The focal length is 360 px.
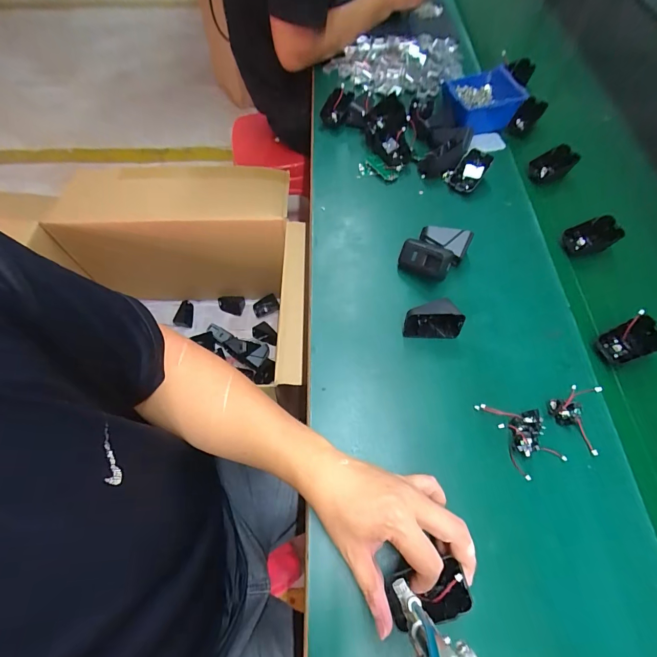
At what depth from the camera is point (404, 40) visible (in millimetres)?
742

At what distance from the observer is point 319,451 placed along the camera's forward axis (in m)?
0.36

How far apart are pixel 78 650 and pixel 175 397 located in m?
0.20

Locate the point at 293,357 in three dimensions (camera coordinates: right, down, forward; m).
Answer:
(-0.059, 0.048, 0.603)

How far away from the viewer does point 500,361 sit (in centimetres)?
45.0

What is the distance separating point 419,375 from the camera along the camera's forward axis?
0.45 meters

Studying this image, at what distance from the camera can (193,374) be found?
37.4 centimetres

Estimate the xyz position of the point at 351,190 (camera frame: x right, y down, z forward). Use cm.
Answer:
(3.8, -22.7, 59.1)

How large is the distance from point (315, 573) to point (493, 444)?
23.0cm

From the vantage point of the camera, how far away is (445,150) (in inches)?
23.15

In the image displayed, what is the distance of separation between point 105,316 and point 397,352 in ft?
1.05

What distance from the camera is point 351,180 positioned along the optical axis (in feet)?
1.97

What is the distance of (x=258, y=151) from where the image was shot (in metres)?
1.15

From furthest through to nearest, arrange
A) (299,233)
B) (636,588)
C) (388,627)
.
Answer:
(299,233) > (636,588) > (388,627)

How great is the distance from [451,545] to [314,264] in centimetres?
37.6

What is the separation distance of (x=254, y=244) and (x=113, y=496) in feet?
1.90

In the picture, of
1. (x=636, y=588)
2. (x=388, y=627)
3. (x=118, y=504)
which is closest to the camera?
(x=118, y=504)

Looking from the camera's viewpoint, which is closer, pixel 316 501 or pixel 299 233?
pixel 316 501

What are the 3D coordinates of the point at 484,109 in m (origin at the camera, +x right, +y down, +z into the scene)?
(0.256, -0.359, 0.591)

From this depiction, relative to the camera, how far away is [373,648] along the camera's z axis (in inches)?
12.79

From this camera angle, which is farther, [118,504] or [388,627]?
[388,627]

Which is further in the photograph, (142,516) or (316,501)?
(316,501)

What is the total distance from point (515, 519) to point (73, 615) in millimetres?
376
